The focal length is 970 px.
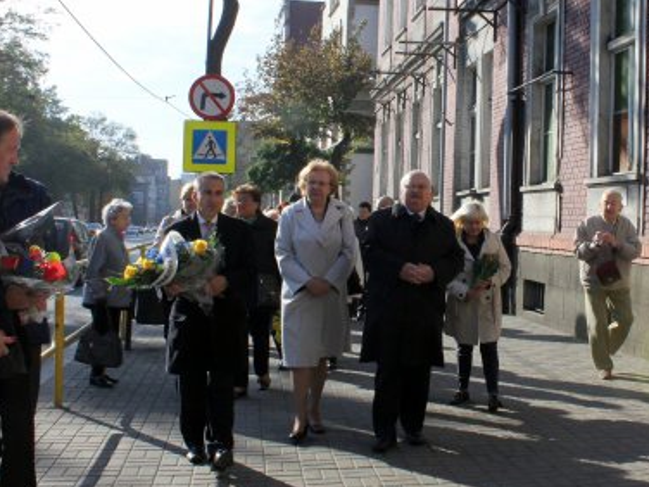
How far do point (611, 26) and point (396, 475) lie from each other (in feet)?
26.5

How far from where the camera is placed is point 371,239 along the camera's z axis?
6.79 m

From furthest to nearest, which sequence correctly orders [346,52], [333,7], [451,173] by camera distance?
[333,7] > [346,52] > [451,173]

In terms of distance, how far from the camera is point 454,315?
817cm

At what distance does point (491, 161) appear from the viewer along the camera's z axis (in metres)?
17.1

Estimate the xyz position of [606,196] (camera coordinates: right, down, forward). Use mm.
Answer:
(2688, -450, 9019)

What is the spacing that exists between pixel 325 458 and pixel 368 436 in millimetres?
763

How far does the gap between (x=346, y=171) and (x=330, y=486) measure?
90.4 ft

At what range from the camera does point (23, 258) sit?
4.61 m

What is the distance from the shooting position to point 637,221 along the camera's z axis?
422 inches

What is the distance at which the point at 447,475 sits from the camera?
5.95 m

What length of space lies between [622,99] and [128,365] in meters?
6.67

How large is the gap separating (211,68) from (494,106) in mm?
5227

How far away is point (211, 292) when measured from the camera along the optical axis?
6114 millimetres

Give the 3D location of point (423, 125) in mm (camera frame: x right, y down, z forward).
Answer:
(2406, -2870, 23299)

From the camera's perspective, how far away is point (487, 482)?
576 centimetres

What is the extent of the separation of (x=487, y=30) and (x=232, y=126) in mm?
6854

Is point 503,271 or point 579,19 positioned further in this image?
point 579,19

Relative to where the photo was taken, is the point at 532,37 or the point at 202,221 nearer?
the point at 202,221

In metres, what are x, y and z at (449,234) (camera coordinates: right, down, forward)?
(0.89, -0.07, 6.80)

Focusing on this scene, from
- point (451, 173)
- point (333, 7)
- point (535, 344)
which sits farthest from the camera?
point (333, 7)

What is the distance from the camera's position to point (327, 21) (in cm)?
4995

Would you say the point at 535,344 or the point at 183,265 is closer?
the point at 183,265
